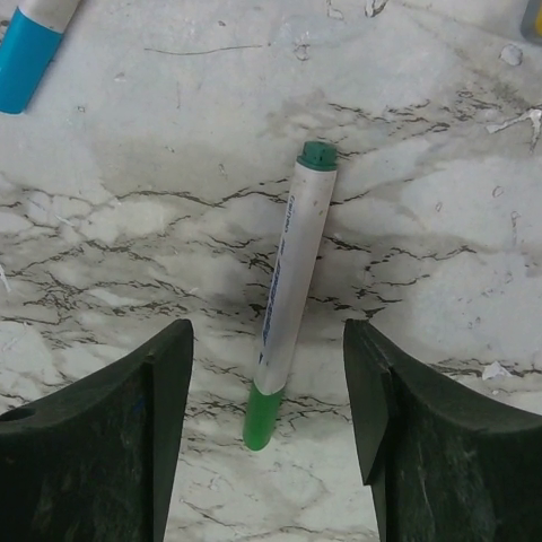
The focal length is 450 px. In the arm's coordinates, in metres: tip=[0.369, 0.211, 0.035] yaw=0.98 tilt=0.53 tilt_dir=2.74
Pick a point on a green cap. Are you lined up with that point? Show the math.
Green cap: pixel (317, 157)
Spot straight below the gripper: (271, 317)
Gap right in the image ≈ 0.015 m
Gap up in the image ≈ 0.056 m
Image right, in the arm's axes = (cos(yaw), sin(yaw)) = (cos(0.98), sin(0.98)) = (0.557, 0.830)
Image up, in the arm's axes = (-sin(yaw), cos(yaw)) = (-0.830, 0.557)
Move = gap right · image right + gap up · image up = 0.015 · (0.557, 0.830) + 0.056 · (-0.830, 0.557) = (-0.038, 0.044) m
Goal = tip + move = (0.369, 0.211) + (-0.038, 0.044) = (0.331, 0.255) m
Distance to move = √((-0.038)² + 0.044²) = 0.058 m
Lined up (within 0.02 m)? 0.058 ≥ 0.02, so no
